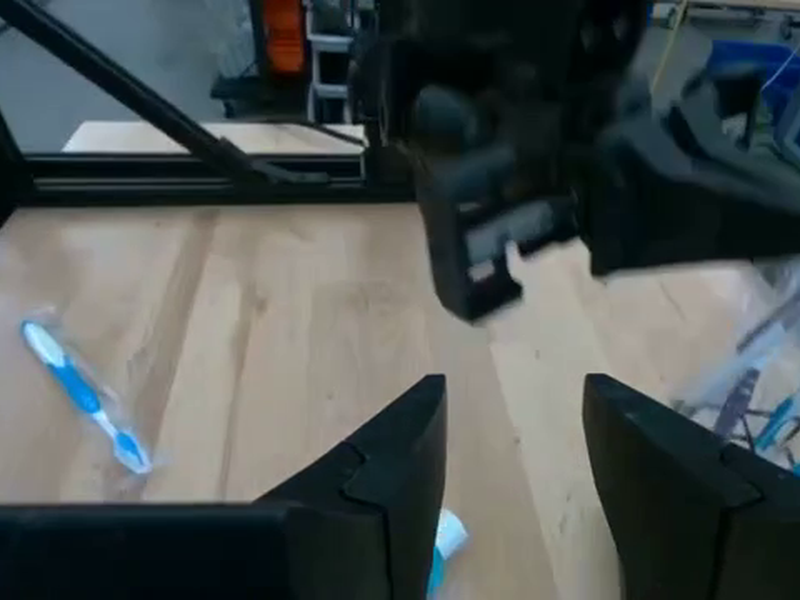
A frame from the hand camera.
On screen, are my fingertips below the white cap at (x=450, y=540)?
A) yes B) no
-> B
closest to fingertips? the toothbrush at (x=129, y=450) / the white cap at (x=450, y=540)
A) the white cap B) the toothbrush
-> A
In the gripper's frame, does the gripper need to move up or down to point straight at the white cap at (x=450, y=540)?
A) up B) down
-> B
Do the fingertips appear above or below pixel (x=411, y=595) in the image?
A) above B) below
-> A
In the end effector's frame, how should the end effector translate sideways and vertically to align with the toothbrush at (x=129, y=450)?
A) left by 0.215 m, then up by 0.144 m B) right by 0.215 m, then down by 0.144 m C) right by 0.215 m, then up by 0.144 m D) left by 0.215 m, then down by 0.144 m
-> D
